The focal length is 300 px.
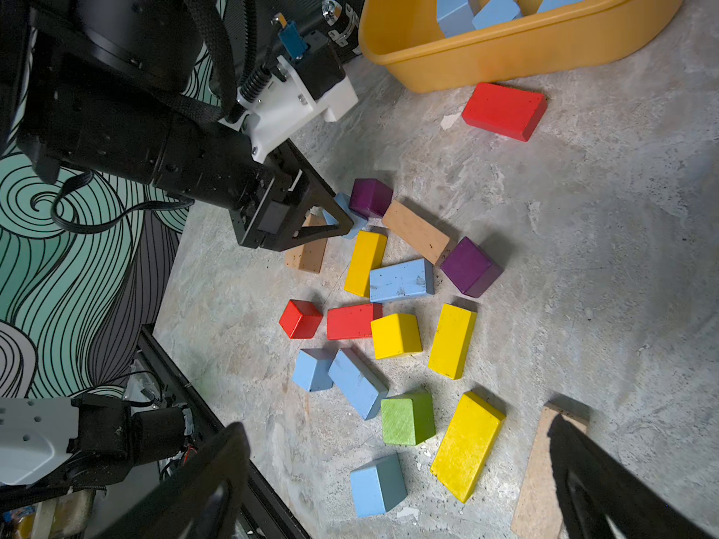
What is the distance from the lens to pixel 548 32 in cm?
17.7

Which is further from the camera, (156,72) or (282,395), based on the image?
(282,395)

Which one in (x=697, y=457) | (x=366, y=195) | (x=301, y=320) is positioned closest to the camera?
(x=697, y=457)

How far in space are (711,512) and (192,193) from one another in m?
0.350

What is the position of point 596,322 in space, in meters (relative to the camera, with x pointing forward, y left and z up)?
(0.179, -0.152, -0.031)

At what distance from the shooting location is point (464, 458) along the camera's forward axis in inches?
8.07

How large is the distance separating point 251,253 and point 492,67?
1.207 ft

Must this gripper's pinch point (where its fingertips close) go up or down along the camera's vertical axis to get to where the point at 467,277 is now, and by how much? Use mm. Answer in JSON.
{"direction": "up", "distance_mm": 44}

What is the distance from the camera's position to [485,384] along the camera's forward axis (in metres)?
0.217

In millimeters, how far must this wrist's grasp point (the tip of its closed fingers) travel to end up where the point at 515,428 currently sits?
151

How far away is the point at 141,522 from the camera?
0.067 metres

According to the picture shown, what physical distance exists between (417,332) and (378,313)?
43mm

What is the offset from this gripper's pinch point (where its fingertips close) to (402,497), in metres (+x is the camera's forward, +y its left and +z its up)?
(0.143, -0.024, -0.117)

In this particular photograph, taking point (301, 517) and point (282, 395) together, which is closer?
point (301, 517)

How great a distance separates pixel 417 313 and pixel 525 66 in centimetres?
20.0

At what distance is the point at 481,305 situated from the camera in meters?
0.229

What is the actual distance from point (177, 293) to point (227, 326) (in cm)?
20.0

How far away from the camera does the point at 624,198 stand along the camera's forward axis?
0.180 m

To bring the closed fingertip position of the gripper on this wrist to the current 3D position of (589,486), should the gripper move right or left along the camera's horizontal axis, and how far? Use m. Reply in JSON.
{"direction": "right", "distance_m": 0.048}

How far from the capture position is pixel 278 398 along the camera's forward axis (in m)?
0.358

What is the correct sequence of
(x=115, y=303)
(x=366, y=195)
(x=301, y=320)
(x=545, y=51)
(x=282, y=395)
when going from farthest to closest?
(x=115, y=303)
(x=282, y=395)
(x=301, y=320)
(x=366, y=195)
(x=545, y=51)

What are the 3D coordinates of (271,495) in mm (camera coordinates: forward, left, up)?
(337, 91, -224)

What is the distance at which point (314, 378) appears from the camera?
294mm

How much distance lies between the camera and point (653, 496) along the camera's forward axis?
5.9 cm

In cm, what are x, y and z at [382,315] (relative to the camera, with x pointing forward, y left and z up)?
(28.7, -2.4, -4.0)

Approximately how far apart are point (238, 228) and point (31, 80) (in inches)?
4.76
